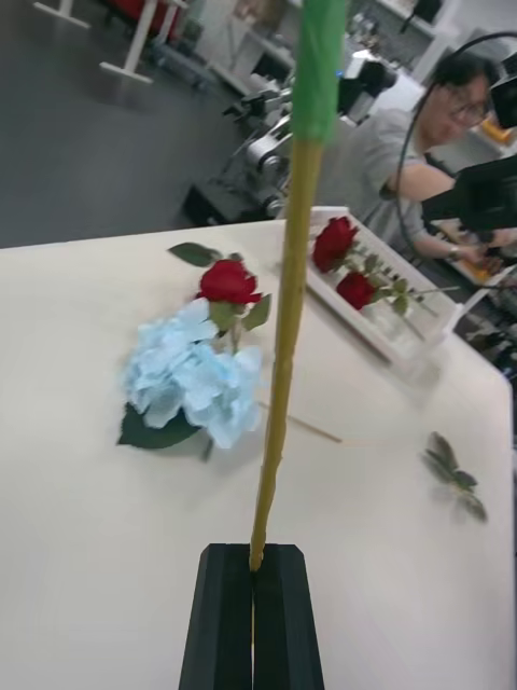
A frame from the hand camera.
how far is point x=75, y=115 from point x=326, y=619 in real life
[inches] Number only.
124.4
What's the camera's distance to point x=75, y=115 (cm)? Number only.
271.0
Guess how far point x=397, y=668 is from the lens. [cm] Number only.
37.5
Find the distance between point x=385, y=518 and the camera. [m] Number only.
0.503
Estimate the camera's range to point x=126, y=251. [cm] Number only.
61.0
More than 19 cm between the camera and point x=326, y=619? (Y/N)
Y.
